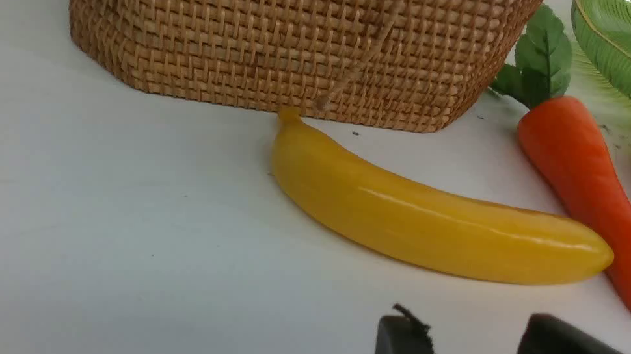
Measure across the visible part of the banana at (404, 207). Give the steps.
Actual size: about 16.6 cm
Edges: (271, 155), (584, 279)
Apparent size = sqrt((584 - 271)^2 + (279 - 155)^2) = 337 px
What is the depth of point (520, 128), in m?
0.381
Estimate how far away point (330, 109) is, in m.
0.344
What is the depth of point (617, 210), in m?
0.312
